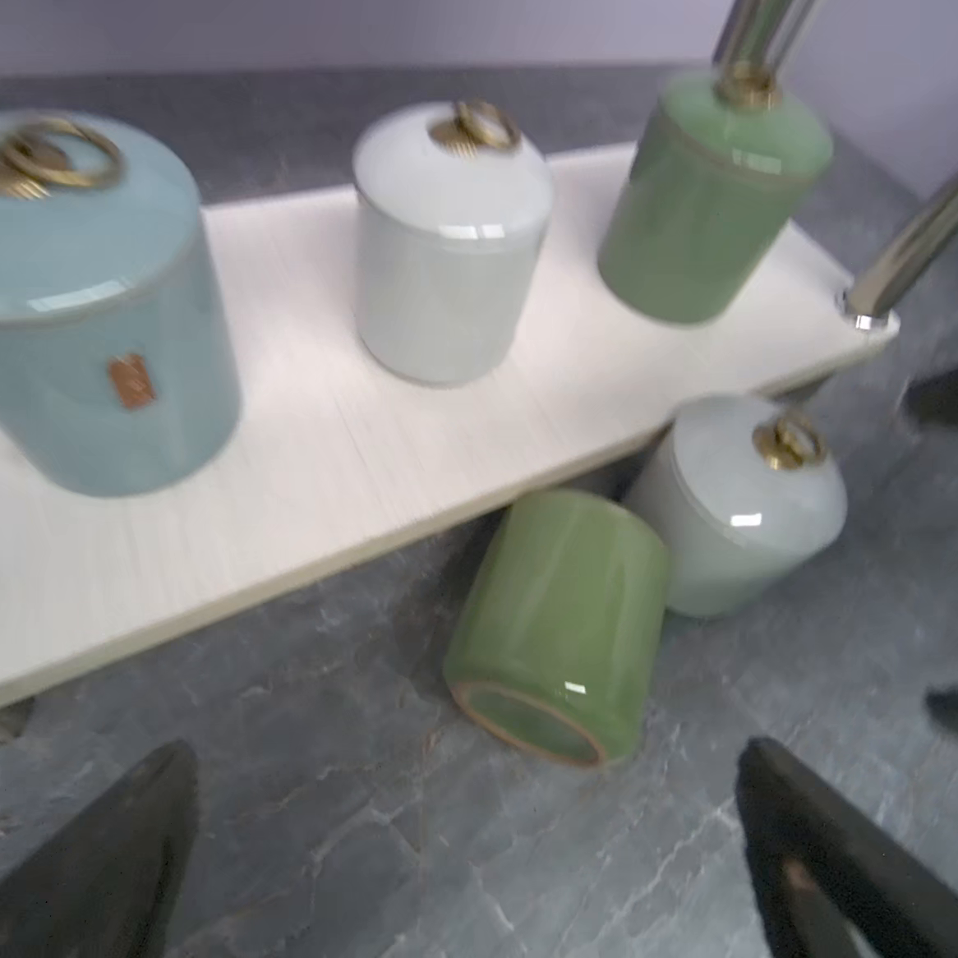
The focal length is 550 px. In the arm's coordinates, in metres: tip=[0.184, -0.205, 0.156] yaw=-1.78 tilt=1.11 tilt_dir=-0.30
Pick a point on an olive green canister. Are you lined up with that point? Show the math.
Olive green canister: pixel (707, 204)
Going straight down, the gripper lands at: (388, 836)
Gap right in the picture ≈ 0.115 m
Gap up in the picture ≈ 0.211 m
Picture right, in the arm's axes = (cos(yaw), sin(yaw)) = (cos(-1.78), sin(-1.78)) = (-0.208, -0.978)
Picture up, in the arm's axes = (-sin(yaw), cos(yaw)) = (0.978, -0.208)
Move = gap right × picture right + gap up × picture up = 0.115 × (-0.208, -0.978) + 0.211 × (0.978, -0.208) = (0.182, -0.156) m
Goal = tip + move = (0.184, -0.205) + (0.182, -0.156) = (0.366, -0.361) m
Distance to move = √(0.182² + (-0.156)²) = 0.240 m
Lined up (within 0.02 m)? 0.240 ≥ 0.02, so no
